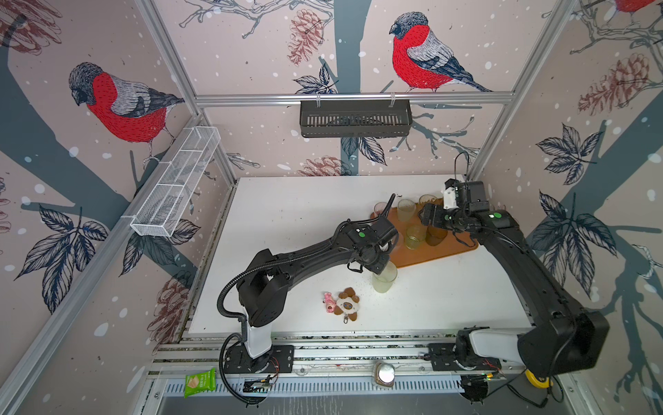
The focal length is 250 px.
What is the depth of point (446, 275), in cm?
92.4
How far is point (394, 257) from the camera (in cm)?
95.5
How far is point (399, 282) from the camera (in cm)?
89.7
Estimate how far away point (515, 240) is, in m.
0.498
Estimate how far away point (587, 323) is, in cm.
41.3
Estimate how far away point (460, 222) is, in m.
0.636
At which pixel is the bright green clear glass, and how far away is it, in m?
(415, 236), 0.993 m
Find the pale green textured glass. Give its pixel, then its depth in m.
(406, 208), 1.058 m
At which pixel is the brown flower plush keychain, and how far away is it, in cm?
(347, 302), 82.6 cm
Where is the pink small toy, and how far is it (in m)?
(330, 303), 0.814 m
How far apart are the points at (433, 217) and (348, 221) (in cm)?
25.5
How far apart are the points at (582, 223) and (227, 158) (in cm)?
130.5
